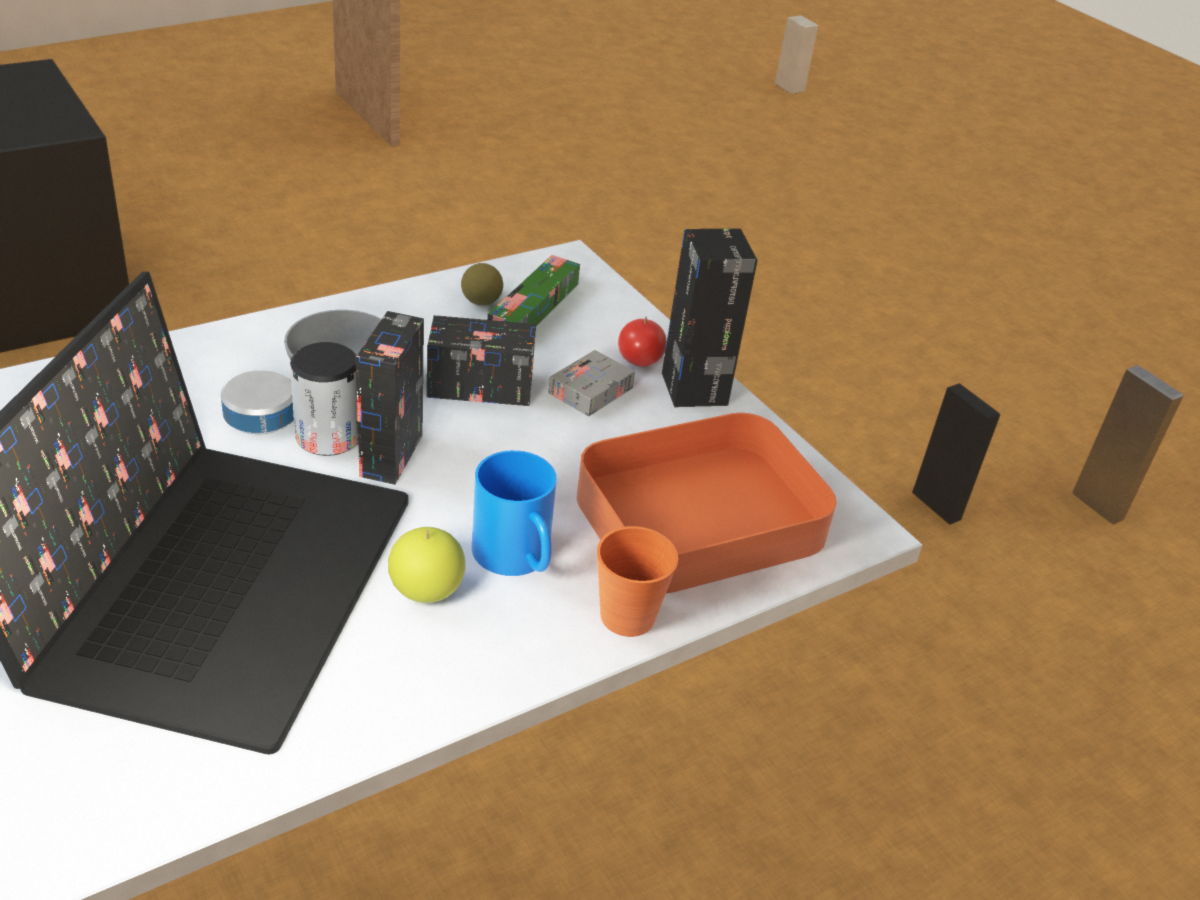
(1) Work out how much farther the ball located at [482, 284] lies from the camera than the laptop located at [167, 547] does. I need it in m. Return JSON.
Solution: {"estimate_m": 0.39}
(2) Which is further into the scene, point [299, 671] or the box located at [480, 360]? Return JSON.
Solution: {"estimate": "box located at [480, 360]"}
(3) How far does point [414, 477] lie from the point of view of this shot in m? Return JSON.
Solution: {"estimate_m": 1.40}
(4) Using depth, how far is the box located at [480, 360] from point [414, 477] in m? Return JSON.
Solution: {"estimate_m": 0.17}
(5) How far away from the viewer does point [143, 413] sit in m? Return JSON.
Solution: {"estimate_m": 1.26}
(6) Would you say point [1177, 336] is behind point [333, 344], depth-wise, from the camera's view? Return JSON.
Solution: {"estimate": true}
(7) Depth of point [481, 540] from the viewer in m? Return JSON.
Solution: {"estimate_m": 1.28}
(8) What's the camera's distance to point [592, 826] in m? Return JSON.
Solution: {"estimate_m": 2.11}
